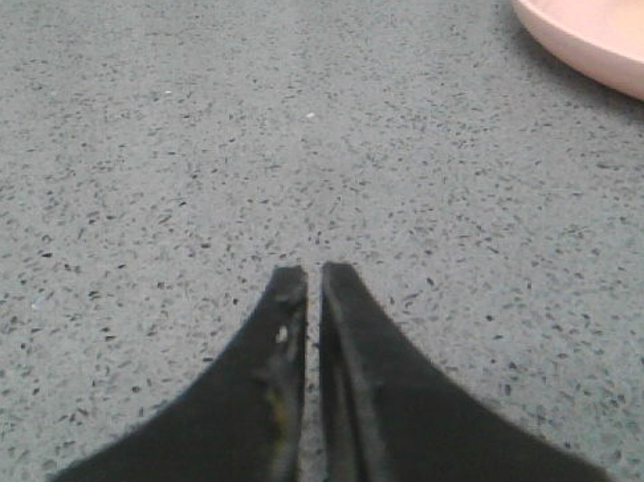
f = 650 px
How far forward of the tool tip is the plate at [634, 31], along the tool axis? (Unit: centimeters) Just the number.
Answer: 20.9
Would a move to the left bring the gripper in line with the plate at [634, 31]?
Answer: nope
My hand camera: how far up or down to the plate at [634, 31] from my aim? (Unit: centimeters) Just the number. Count down as positive.
Answer: -1.9
